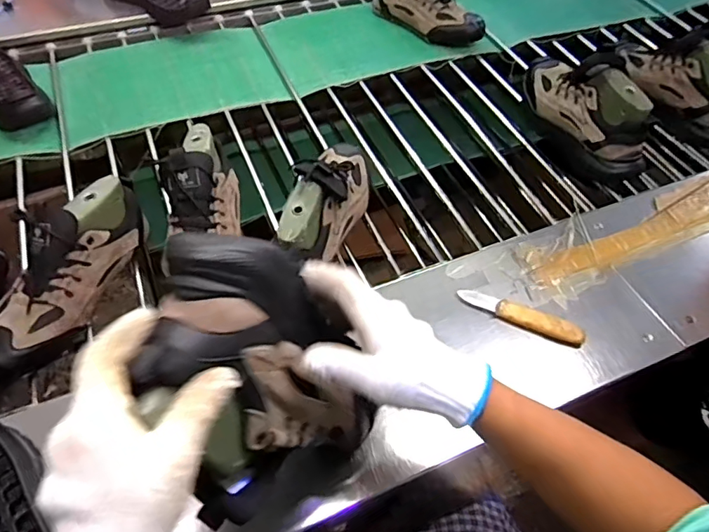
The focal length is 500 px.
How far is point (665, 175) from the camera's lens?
0.852m

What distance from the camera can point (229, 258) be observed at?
1.130 ft

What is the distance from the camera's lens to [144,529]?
280mm

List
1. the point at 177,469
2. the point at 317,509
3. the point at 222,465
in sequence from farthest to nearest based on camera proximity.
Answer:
1. the point at 317,509
2. the point at 222,465
3. the point at 177,469

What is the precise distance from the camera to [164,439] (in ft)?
0.982

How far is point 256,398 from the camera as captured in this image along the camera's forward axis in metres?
0.371

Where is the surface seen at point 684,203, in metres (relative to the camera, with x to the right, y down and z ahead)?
(0.526, -0.100, 0.797)

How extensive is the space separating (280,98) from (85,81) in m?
0.383

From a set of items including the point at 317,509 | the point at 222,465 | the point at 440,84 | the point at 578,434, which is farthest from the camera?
the point at 440,84

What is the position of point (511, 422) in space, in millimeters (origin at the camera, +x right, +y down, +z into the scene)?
(127, 127, 405)

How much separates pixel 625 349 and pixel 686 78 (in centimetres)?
58.0

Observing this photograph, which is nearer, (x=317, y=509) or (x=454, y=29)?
(x=317, y=509)

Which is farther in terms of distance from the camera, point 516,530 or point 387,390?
point 516,530

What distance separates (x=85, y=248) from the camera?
2.038 feet

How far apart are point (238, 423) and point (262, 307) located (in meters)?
0.089

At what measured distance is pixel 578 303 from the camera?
677mm

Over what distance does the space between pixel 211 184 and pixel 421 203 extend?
72.9cm

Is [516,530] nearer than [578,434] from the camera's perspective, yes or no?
No

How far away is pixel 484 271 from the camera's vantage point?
0.700 meters

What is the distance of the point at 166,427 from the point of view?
0.993ft

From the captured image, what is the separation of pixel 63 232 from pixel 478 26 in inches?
35.21

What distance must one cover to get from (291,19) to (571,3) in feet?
2.494

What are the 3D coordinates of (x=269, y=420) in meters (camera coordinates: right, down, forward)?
(-0.065, 0.118, 0.382)
